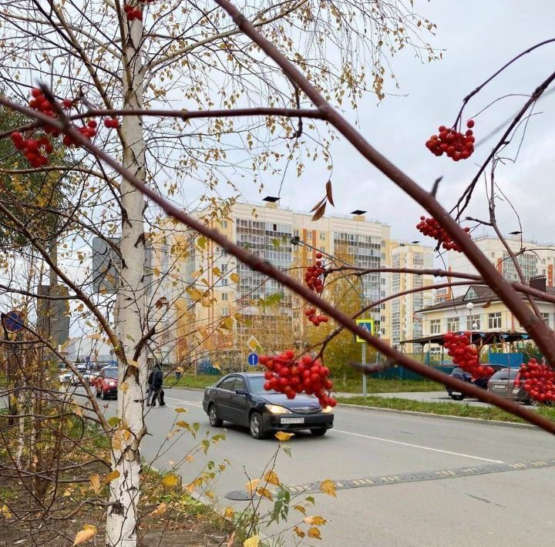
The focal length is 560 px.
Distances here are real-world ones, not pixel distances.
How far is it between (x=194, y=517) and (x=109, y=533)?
8.52 feet

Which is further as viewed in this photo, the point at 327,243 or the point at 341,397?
the point at 327,243

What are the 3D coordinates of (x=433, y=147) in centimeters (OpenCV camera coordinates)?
(46, -37, 163)

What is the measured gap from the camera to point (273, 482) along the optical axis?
328 centimetres

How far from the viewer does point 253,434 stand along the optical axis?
11969mm

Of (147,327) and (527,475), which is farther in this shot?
(527,475)

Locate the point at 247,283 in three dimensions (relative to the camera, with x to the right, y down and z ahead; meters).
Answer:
(-0.23, 0.08, 4.40)

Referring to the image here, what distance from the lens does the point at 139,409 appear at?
3326 mm

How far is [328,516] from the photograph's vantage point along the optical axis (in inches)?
247

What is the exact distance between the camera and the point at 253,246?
2.99 m

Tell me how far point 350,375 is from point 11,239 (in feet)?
92.0

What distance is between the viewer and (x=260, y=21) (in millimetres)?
3855

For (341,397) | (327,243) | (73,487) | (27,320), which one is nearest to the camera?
(27,320)

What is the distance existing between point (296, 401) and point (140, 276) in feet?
29.7

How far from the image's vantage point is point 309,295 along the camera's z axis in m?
0.63

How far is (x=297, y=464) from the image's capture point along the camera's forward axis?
902 centimetres

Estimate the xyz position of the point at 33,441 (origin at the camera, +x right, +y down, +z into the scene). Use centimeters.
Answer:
(-185, 127, 425)

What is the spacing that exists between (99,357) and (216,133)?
1.98 metres

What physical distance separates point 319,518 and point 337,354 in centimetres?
2638

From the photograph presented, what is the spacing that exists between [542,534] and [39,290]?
18.2 ft

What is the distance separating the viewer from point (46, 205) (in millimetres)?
3248

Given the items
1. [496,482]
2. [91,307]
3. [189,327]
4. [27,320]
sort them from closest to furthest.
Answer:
1. [91,307]
2. [189,327]
3. [27,320]
4. [496,482]
